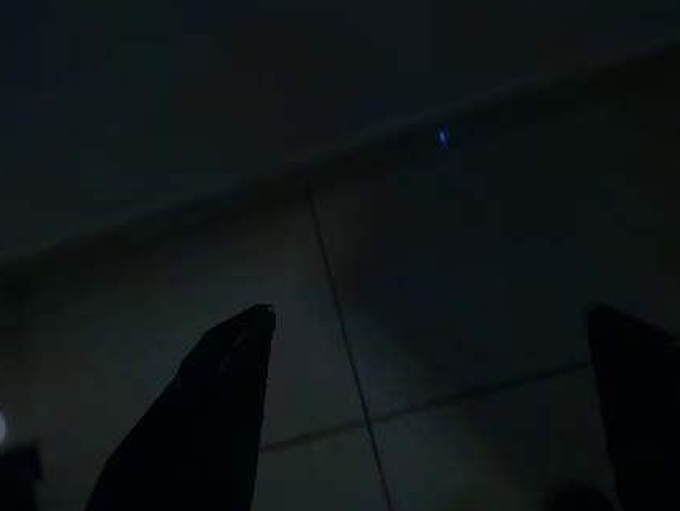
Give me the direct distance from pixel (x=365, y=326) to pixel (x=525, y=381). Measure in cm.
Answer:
17.5cm
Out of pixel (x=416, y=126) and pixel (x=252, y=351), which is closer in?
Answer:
pixel (x=252, y=351)
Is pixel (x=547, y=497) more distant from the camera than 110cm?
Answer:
no
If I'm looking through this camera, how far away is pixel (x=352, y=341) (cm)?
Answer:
67.8cm
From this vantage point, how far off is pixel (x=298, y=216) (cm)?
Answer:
71.6cm
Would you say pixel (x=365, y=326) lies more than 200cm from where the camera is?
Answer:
no
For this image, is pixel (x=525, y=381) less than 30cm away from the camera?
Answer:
no
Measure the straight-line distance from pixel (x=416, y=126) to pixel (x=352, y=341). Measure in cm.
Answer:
23.5cm
